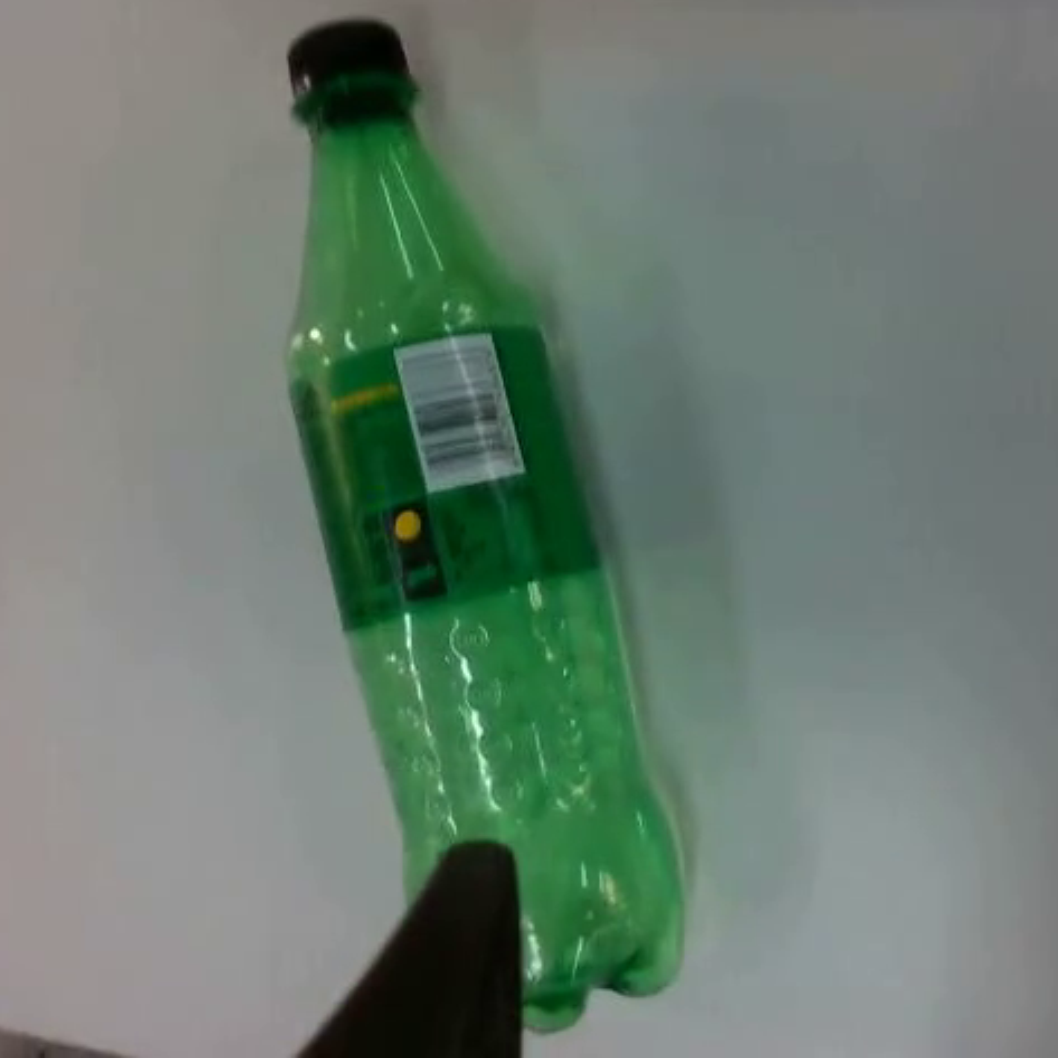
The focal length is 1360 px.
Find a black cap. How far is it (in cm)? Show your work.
Pixel: (361, 45)
Edge pixels: (290, 63), (400, 44)
Apparent size = √((400 − 290)² + (63 − 44)²) = 112 px
Real size ≈ 2.7 cm
Distance from the camera = focal length × real size ÷ apparent size = 1360 × 2.7 ÷ 112 = 32.8 cm
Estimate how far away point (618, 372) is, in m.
0.35
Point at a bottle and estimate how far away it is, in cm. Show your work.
Pixel: (470, 578)
Edge pixels: (322, 28), (579, 1013)
Apparent size = √((579 − 322)² + (1013 − 28)²) = 1018 px
Real size ≈ 23.7 cm
Distance from the camera = focal length × real size ÷ apparent size = 1360 × 23.7 ÷ 1018 = 31.7 cm
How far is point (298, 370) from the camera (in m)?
0.33
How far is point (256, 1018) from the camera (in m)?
0.37
